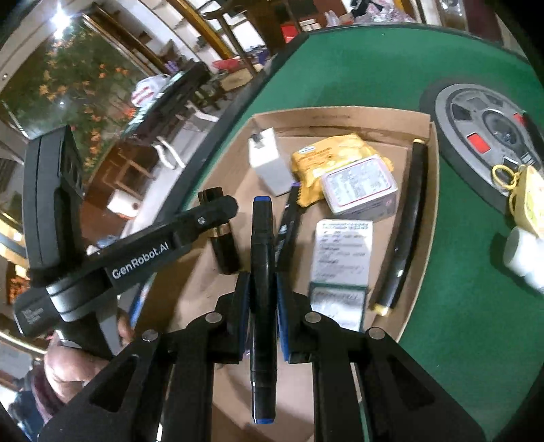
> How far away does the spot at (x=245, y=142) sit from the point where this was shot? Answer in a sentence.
That's 23 cm.
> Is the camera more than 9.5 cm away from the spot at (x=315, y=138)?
Yep
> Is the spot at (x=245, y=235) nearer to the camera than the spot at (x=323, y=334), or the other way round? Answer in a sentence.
The spot at (x=323, y=334) is nearer.
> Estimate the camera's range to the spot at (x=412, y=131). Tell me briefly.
Looks like 13 cm.
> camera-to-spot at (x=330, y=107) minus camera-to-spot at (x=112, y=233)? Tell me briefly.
About -201 cm.
